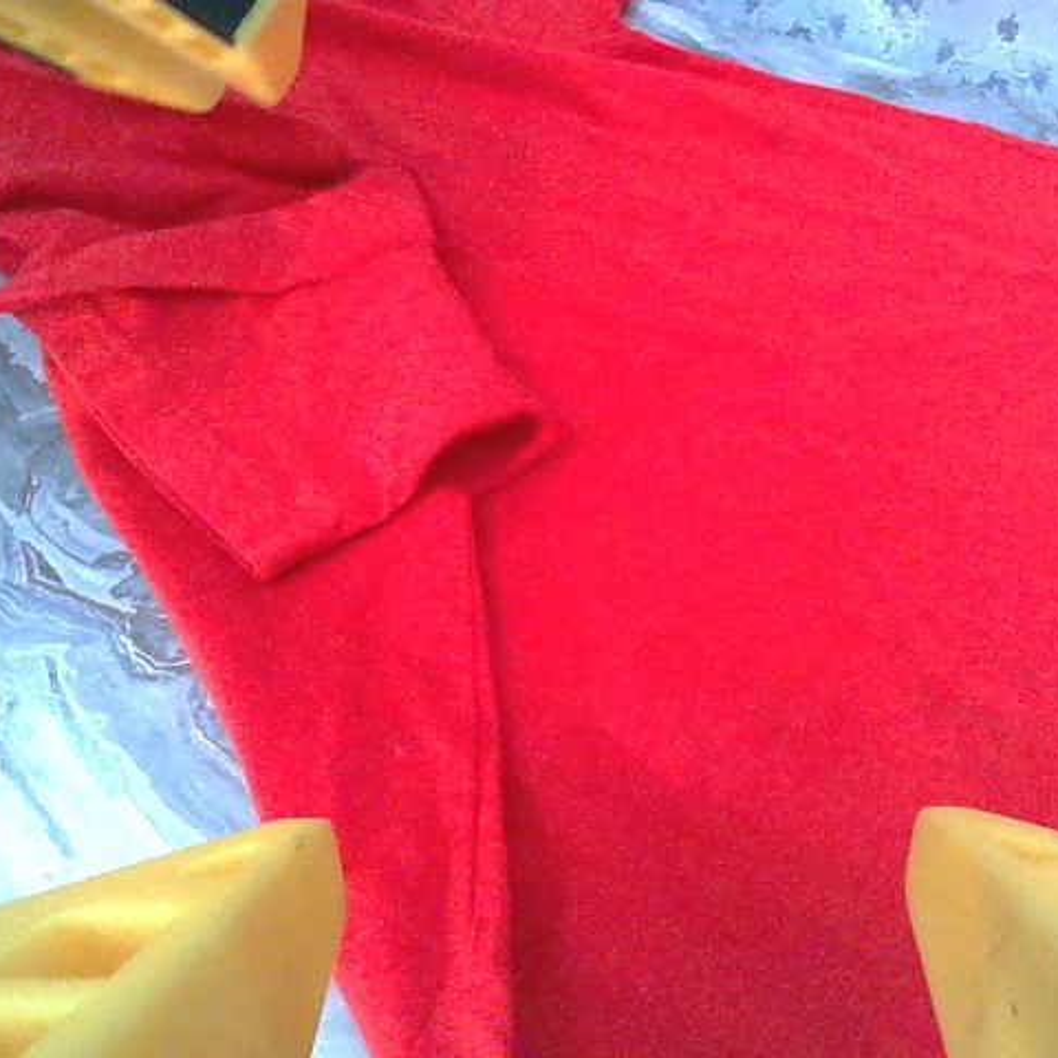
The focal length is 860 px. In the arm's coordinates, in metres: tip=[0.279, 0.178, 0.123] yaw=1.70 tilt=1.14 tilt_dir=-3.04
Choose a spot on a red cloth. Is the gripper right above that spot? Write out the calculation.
Red cloth: pixel (893, 435)
Going straight down, the gripper lands at: (603, 1035)
Gap right in the image ≈ 0.095 m
Gap up in the image ≈ 0.170 m
Image right, in the arm's axes = (cos(yaw), sin(yaw)) = (cos(1.70), sin(1.70)) = (-0.129, 0.992)
Image up, in the arm's axes = (-sin(yaw), cos(yaw)) = (-0.992, -0.129)
Move = gap right * image right + gap up * image up = 0.095 * (-0.129, 0.992) + 0.170 * (-0.992, -0.129) = (-0.181, 0.072) m
New position = tip + move = (0.279, 0.178) + (-0.181, 0.072) = (0.098, 0.250) m
Distance to move = sqrt((-0.181)^2 + 0.072^2) = 0.195 m
Lined up (within 0.02 m)? 0.195 >= 0.02, so no
